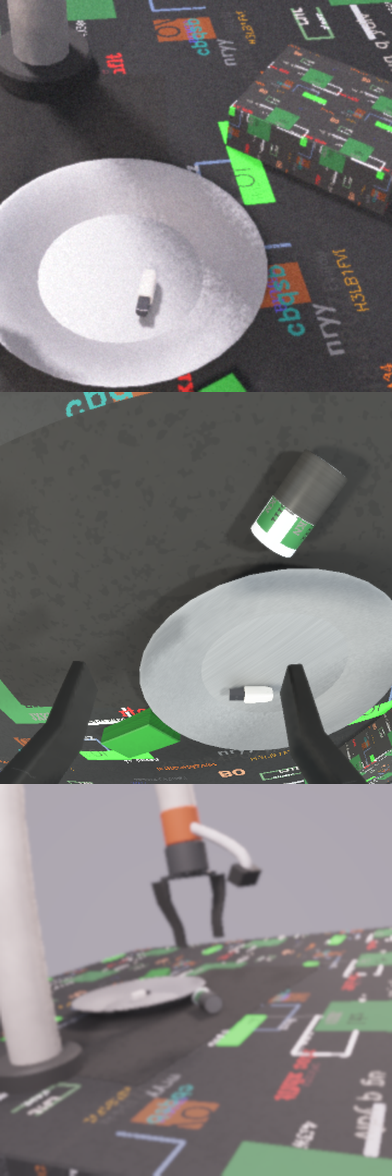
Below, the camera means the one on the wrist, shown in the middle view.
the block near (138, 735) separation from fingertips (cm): 18.3
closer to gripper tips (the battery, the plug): battery
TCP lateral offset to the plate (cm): right 4.4
